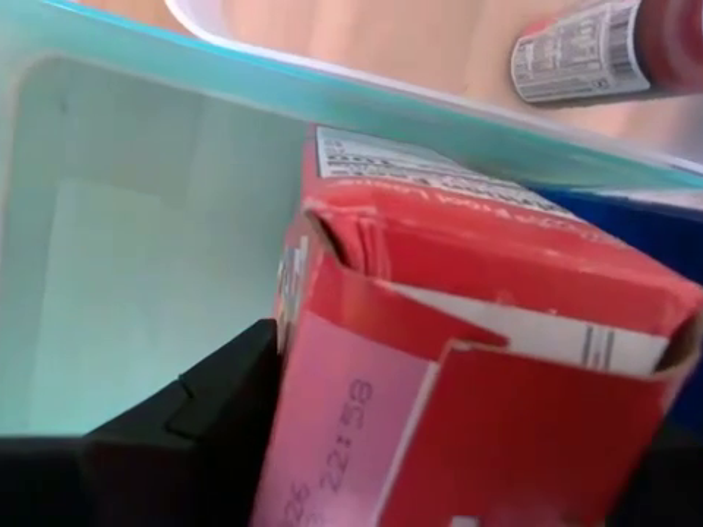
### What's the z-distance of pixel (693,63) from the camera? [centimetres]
Roughly 11.4 cm from the viewpoint.

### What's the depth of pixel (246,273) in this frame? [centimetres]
It's about 19.2 cm away.

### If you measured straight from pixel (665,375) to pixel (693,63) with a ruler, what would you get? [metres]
Just about 0.096 m.

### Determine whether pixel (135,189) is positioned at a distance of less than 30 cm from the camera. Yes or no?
Yes.

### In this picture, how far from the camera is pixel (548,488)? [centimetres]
It's 5.6 cm away.

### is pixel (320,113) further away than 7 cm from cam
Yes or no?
Yes.

